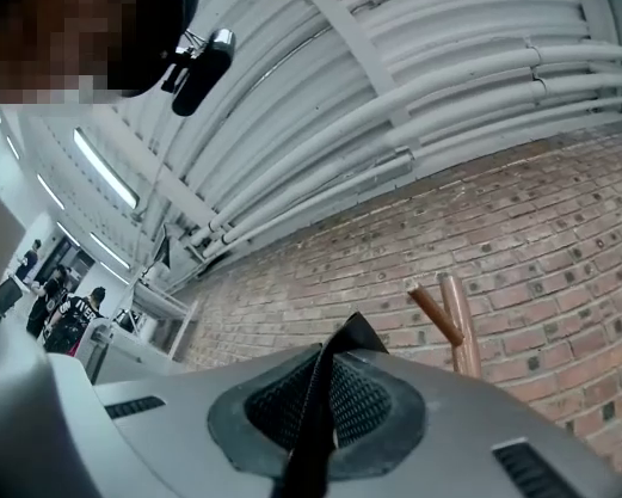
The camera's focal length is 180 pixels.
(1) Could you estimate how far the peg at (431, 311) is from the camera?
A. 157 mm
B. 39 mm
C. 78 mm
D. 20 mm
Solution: A. 157 mm
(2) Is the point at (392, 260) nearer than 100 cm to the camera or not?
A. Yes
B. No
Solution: A. Yes
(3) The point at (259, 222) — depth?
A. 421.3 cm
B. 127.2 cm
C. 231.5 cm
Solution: B. 127.2 cm
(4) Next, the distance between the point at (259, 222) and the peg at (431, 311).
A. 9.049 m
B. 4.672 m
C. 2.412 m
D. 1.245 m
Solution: D. 1.245 m
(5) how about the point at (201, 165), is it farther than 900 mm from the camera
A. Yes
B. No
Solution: A. Yes
